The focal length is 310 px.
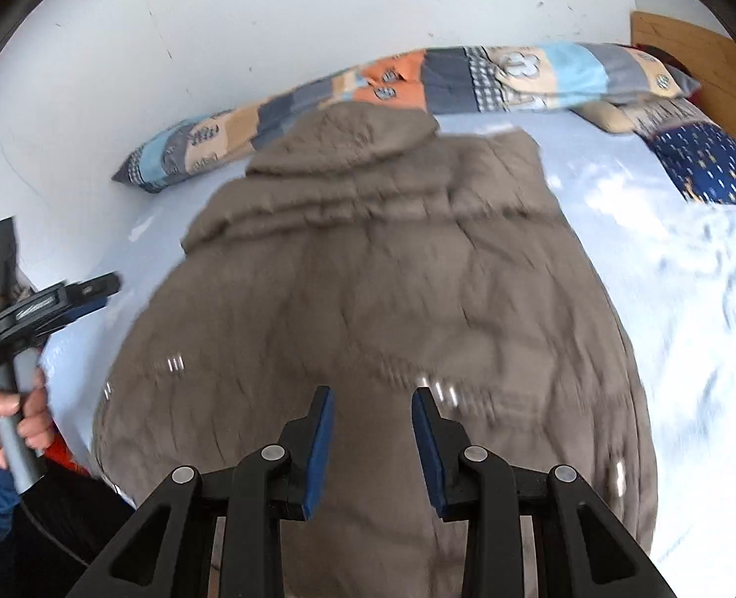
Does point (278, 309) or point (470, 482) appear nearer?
point (470, 482)

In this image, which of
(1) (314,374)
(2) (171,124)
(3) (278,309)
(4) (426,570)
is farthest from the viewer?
(2) (171,124)

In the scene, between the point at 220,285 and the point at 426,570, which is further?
the point at 220,285

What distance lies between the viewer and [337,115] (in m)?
0.37

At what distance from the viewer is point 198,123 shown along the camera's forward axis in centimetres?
75.0

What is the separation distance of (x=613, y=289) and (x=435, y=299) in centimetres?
17.3

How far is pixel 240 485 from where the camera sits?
2.29 inches

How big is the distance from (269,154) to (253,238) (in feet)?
0.46

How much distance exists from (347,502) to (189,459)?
0.454 ft

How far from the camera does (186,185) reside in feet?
2.56

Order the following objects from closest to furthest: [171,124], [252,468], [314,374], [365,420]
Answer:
[252,468], [365,420], [314,374], [171,124]

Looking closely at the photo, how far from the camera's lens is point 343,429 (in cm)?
16.8

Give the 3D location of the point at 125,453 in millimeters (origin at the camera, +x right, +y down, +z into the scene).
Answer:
(-242, 148, 202)

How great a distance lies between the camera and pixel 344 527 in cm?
12.9

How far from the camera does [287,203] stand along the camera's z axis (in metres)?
0.31

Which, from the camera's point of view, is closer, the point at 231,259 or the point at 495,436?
the point at 495,436

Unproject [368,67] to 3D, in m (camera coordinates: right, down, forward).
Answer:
(0.001, -0.588, 0.609)

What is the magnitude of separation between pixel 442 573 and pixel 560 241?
0.822ft

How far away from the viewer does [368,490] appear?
14.0 cm

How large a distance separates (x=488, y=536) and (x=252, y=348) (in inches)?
8.65

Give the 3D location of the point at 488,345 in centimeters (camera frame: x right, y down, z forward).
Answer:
(7.3, 2.8, 17.3)

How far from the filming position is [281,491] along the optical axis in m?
0.06

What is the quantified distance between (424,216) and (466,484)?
9.81 inches
